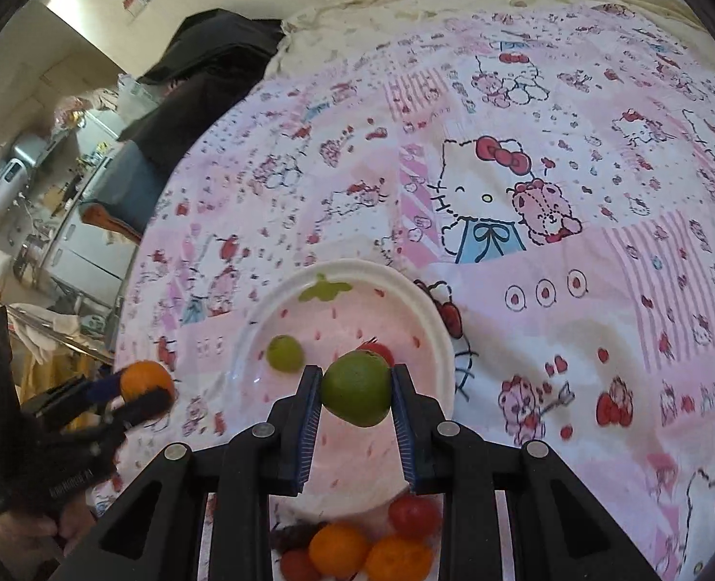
Looking through the camera, point (310, 199) is about 32 cm away.
From the camera's viewpoint, the closer of point (367, 336) and point (283, 164) is point (367, 336).
Along the camera's viewing axis, point (318, 387) is 11 cm out.
The real-world distance between point (534, 326) and point (104, 247) is approximately 284 cm.
The distance from the camera to point (104, 247) is 183 cm.
Point (534, 326) appears at a camera distance of 16 cm.
Seen from the camera, point (484, 419) lies at a depth of 16 cm.
